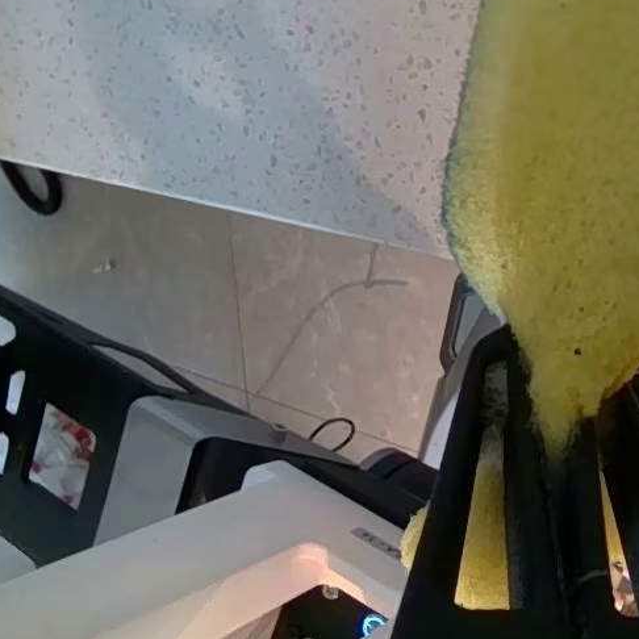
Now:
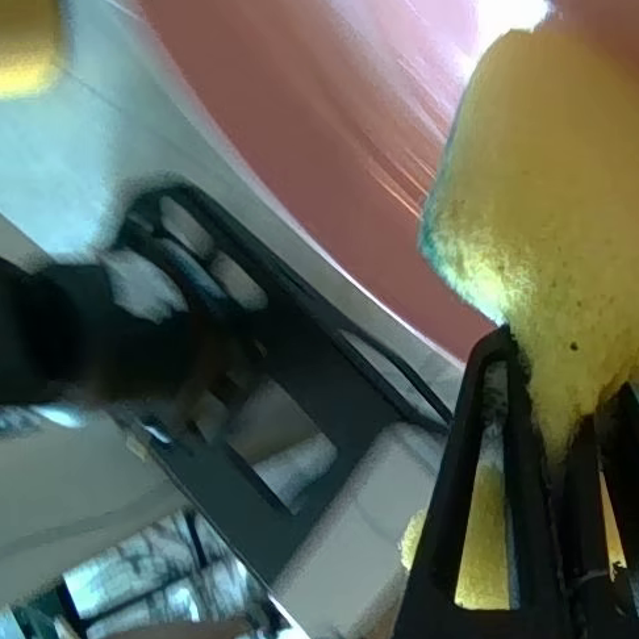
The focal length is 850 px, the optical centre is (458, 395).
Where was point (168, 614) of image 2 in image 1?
out of view
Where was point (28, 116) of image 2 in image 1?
out of view
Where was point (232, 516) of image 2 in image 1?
[36, 533]
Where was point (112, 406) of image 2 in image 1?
out of view
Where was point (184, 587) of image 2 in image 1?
out of view
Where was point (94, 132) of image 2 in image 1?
out of view
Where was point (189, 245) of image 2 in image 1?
out of view
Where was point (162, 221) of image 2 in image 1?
out of view
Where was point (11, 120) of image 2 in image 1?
out of view
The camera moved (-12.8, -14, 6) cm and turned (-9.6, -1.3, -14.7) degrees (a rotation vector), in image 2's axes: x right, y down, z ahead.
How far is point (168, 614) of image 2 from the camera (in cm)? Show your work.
Match in image 1: out of view, so can't triangulate
Depth ≈ 214.4 cm
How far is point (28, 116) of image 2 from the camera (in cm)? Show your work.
Match in image 1: out of view, so can't triangulate
Depth ≈ 208.3 cm
